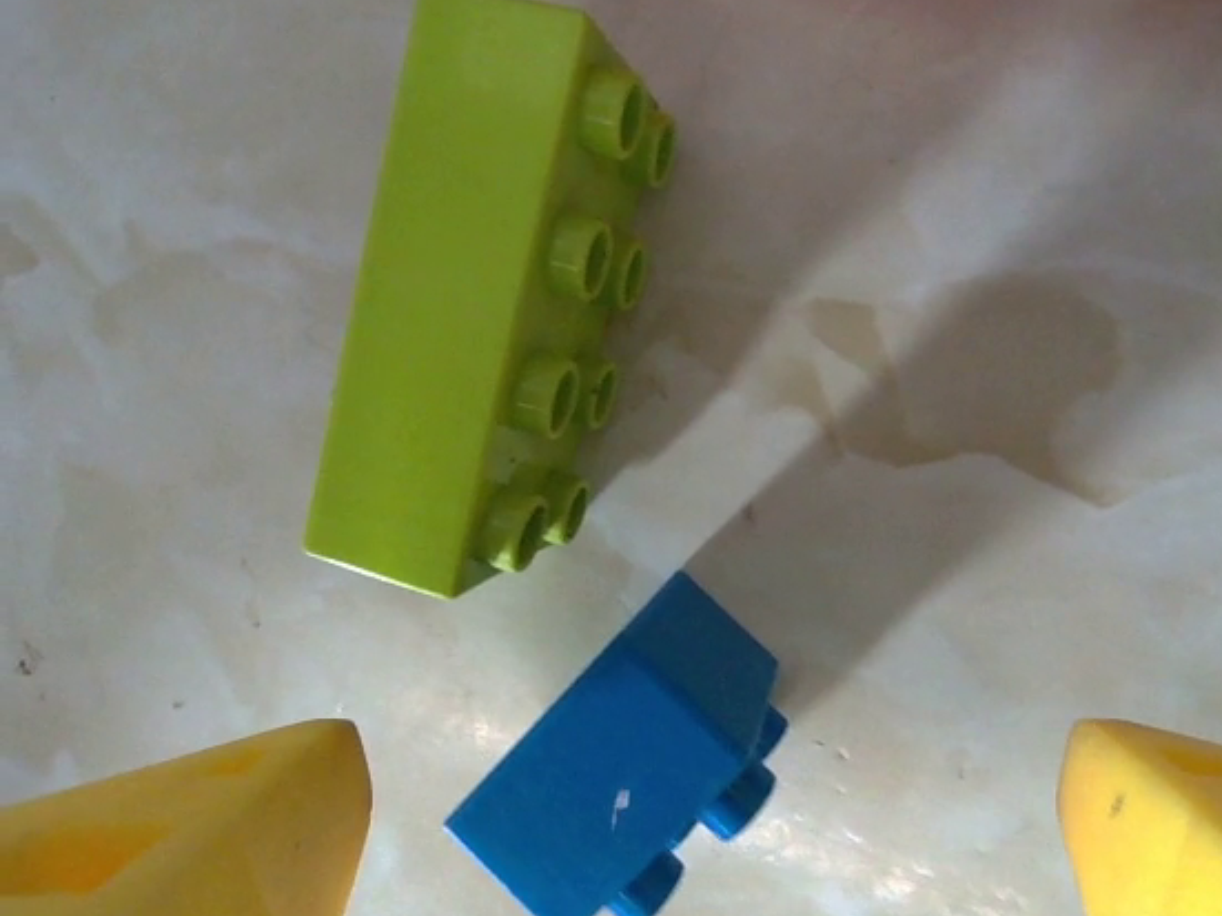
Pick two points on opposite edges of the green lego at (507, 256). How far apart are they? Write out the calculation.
True size ≈ 6.3 cm
Edge pixels: (435, 595), (560, 8)
Size in pixels = sqrt((560 - 435)^2 + (595 - 8)^2) = 600 px
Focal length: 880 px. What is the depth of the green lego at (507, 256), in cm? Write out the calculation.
Depth = focal length * true size / size in pixels = 880 * 6.3 / 600 = 9.2 cm
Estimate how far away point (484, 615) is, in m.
0.128
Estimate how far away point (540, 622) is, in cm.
12.7
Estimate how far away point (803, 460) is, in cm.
11.8
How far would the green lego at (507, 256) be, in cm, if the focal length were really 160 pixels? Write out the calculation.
Depth = focal length * true size / size in pixels = 160 * 6.3 / 600 = 1.7 cm
